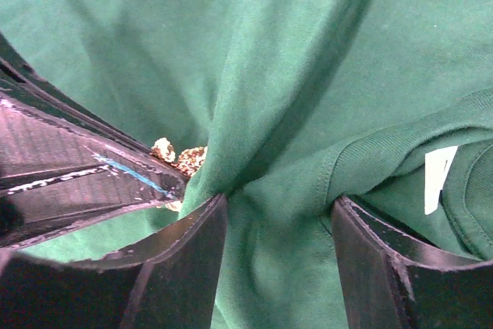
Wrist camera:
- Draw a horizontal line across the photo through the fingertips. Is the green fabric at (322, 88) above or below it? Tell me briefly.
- In the photo, the green fabric at (322, 88) is above the fingertips.
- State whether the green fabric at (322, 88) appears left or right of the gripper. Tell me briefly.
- To reach the green fabric at (322, 88), the hand has to go right.
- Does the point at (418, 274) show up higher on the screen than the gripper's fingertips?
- No.
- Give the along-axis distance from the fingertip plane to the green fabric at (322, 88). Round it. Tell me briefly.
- The axial distance from the jaws to the green fabric at (322, 88) is 6 centimeters.
